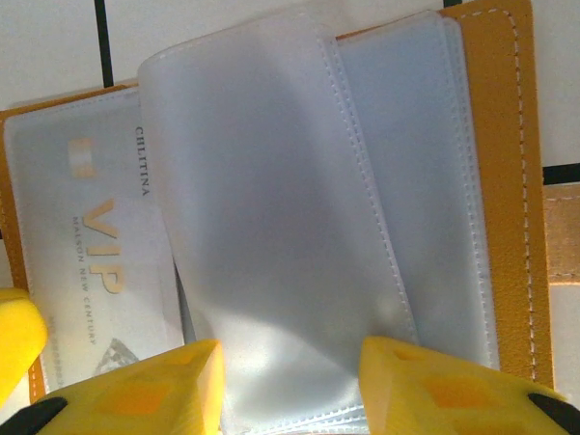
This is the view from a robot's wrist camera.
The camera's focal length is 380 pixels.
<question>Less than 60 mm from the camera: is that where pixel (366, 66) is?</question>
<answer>no</answer>
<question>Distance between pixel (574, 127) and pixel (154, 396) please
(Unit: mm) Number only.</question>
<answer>101</answer>
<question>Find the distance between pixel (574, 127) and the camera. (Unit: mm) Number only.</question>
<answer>81</answer>
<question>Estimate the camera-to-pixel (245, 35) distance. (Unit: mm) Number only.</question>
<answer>83</answer>
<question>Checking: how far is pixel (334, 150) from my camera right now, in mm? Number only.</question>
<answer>83</answer>
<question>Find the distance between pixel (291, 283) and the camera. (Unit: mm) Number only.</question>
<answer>89</answer>
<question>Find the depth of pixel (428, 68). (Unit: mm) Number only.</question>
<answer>82</answer>
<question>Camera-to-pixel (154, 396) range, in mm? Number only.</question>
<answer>69</answer>
